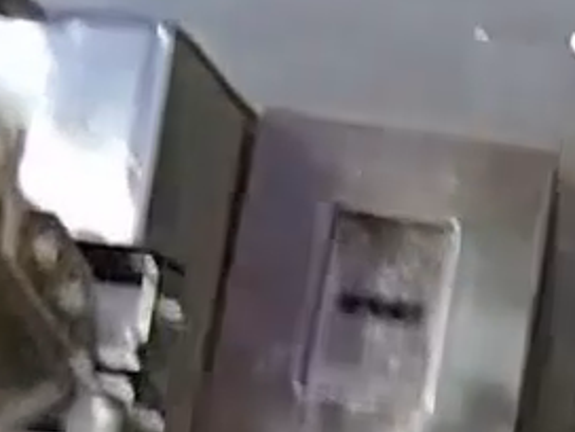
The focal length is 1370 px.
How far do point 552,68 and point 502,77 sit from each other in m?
0.01

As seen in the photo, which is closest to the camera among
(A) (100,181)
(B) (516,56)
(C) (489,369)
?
(A) (100,181)

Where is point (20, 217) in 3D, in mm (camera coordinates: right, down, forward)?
(-44, 0, 234)

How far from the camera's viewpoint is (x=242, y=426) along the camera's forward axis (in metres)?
0.29

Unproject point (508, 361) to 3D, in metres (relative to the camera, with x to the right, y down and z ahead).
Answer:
(0.046, 0.030, 0.283)

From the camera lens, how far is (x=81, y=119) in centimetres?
25.1

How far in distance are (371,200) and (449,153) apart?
0.065ft

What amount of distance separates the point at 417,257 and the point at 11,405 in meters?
0.10

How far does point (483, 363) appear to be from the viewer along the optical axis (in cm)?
28.4

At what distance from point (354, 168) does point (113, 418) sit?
3.21 inches

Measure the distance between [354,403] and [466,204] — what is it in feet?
0.16

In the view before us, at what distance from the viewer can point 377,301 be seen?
11.81 inches

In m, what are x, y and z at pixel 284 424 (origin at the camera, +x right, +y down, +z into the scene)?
(0.000, 0.044, 0.291)

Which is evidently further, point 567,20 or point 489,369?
point 567,20

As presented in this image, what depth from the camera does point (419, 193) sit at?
0.967ft

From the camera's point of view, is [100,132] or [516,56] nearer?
[100,132]

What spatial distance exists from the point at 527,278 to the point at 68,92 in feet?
0.34

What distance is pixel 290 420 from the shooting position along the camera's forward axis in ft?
0.95

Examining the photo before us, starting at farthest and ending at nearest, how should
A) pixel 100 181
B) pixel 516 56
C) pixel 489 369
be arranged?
pixel 516 56 > pixel 489 369 > pixel 100 181

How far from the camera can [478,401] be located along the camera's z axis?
11.10 inches

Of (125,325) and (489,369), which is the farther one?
(489,369)

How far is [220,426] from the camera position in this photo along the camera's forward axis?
290mm

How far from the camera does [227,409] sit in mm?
290
